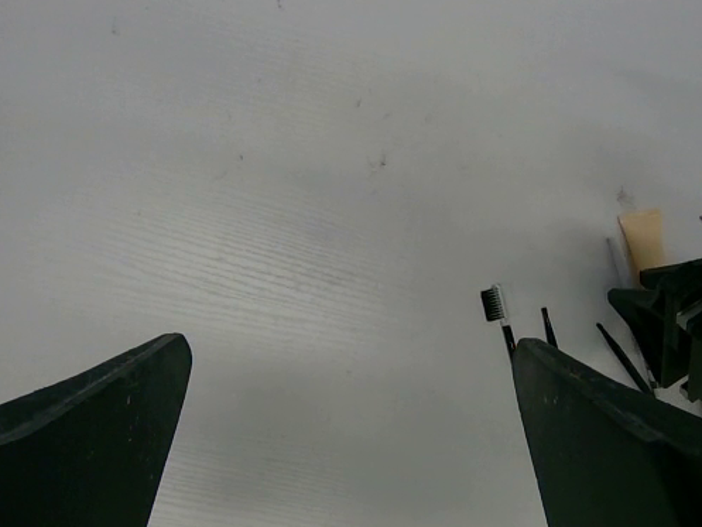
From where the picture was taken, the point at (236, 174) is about 36.1 cm away.
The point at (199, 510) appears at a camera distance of 33.3 cm.
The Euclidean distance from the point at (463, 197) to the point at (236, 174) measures 15.6 cm.
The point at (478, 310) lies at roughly 38.1 cm from the camera.
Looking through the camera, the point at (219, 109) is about 36.4 cm away.
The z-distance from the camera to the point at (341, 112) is 37.9 cm.
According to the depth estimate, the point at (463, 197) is 38.9 cm from the camera.
